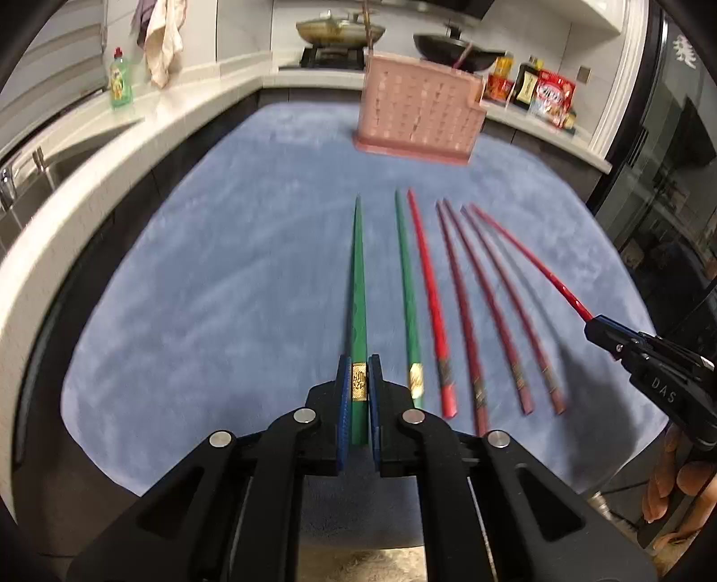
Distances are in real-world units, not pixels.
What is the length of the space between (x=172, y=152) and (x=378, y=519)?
48.6 centimetres

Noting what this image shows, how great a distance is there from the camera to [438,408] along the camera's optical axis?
153mm

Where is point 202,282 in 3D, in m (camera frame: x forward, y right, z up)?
(0.186, -0.120, 0.006)

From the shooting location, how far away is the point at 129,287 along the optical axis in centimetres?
17.2

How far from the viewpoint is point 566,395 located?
0.540 ft

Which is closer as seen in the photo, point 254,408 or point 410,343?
point 254,408

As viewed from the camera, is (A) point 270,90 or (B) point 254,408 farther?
(A) point 270,90

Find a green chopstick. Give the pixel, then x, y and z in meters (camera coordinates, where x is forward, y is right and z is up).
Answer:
[357,277], at (0.198, -0.001, 0.009)

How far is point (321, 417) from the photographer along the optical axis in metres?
0.074

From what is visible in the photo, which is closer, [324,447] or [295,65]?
[324,447]

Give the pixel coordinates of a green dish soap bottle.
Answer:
(120,80)

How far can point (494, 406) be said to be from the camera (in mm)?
157

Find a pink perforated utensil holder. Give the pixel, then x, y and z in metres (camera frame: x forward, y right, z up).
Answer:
(419,112), at (0.312, 0.081, 0.242)

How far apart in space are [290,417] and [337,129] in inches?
17.84

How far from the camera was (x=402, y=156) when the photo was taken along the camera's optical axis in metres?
0.362

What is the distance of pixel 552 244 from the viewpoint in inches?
11.40

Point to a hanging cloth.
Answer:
[163, 40]

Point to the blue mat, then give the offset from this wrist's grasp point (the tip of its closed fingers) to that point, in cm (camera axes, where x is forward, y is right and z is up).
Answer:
(224, 268), offset (6.6, -10.5, 5.2)

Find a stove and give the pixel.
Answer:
(329, 58)

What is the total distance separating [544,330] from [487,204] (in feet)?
0.600

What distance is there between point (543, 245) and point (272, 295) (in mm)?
310

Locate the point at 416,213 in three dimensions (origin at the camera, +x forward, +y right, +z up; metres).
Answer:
(0.267, 0.058, 0.078)

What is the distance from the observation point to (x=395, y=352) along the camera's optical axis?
17.5 cm
